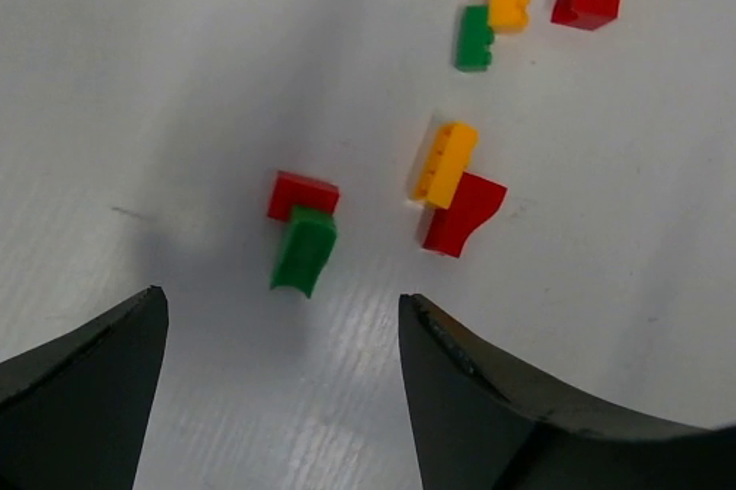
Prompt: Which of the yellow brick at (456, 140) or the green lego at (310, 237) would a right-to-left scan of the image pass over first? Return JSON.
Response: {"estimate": "the yellow brick"}

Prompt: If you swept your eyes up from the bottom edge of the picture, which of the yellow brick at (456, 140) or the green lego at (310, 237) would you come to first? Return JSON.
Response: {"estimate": "the green lego"}

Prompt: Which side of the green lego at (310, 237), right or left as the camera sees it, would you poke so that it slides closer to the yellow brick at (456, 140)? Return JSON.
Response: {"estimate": "left"}

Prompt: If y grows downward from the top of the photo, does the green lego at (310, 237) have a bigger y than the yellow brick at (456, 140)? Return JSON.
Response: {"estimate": "yes"}

